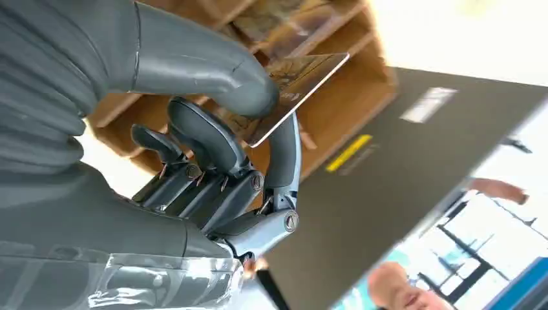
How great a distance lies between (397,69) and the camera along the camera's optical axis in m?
0.47

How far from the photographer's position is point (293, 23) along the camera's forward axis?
0.20m

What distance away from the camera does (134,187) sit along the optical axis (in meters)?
0.36

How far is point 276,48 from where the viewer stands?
0.20 metres

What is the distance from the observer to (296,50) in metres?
0.20

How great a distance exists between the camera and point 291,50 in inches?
7.96

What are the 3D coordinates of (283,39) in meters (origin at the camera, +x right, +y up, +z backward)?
(0.006, 0.085, -0.202)

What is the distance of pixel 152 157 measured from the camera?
20.7cm

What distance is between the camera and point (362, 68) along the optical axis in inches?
11.36

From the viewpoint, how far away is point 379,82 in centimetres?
28.2
